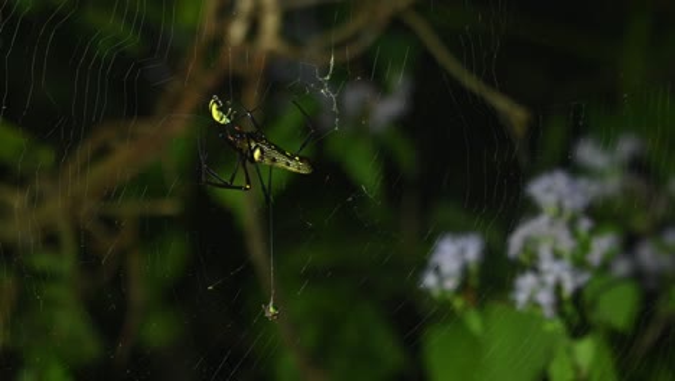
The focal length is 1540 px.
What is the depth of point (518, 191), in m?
0.912
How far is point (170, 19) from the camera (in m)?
0.991
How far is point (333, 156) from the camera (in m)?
0.893
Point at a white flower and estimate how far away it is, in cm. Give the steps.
Location: (541, 237)
Edges: (509, 240), (571, 234)
Apparent span = sqrt((571 - 509)^2 + (240 - 234)^2) = 62 px
Actual span: about 3.5 cm
Depth = focal length * actual span / apparent span = 1540 * 3.5 / 62 = 86.9 cm
